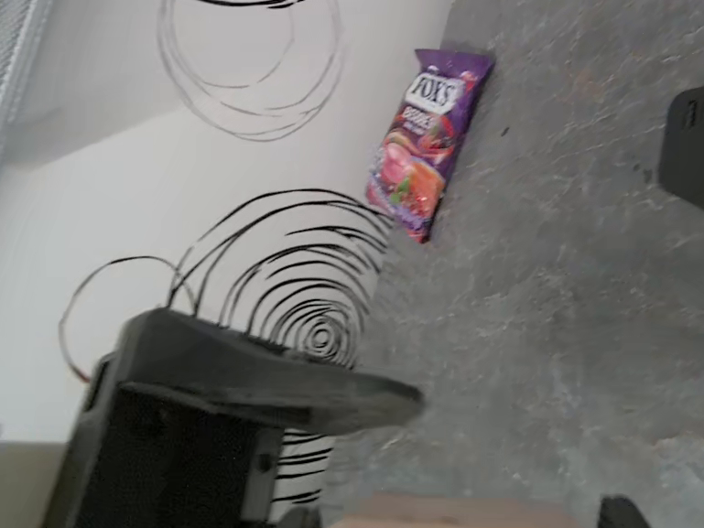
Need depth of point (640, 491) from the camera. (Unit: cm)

28.6 centimeters

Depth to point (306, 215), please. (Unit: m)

0.697 meters

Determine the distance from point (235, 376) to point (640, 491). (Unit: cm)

22.4 centimeters

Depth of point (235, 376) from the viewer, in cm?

15.4 centimeters

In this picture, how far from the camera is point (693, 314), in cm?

27.5 centimeters

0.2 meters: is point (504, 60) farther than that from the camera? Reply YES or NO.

YES

